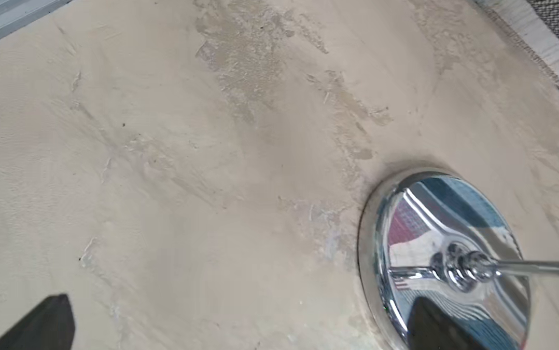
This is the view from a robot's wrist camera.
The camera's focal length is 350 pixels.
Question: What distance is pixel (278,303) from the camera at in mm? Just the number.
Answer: 251

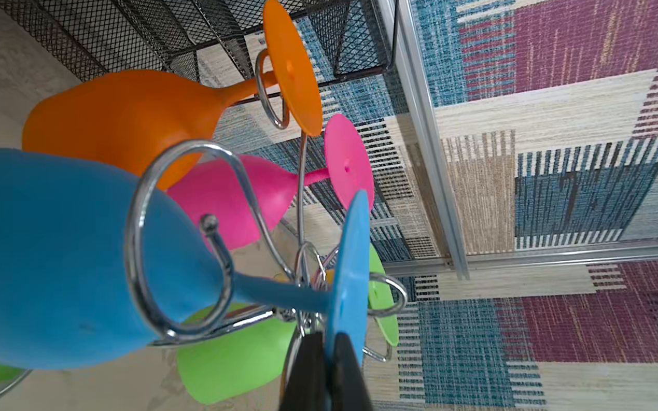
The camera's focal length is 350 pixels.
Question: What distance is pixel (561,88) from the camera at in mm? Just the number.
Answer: 463

